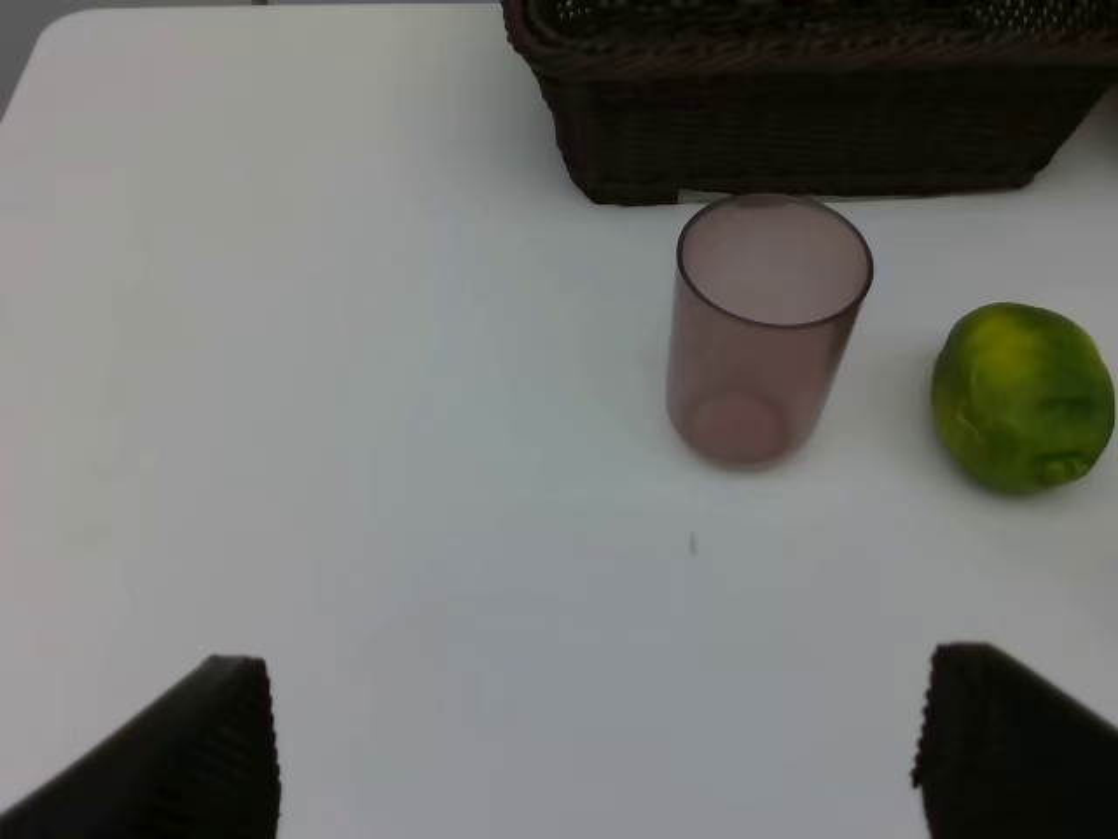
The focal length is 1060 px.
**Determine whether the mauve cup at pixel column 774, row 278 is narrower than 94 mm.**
Yes.

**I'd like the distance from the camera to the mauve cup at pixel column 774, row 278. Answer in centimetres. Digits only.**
39.4

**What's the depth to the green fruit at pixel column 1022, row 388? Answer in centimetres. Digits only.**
39.9

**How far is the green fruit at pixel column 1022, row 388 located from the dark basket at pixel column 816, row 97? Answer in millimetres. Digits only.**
159

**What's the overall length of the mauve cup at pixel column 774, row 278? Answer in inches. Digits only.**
4.2

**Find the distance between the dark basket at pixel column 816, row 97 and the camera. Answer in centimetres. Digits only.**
46.7

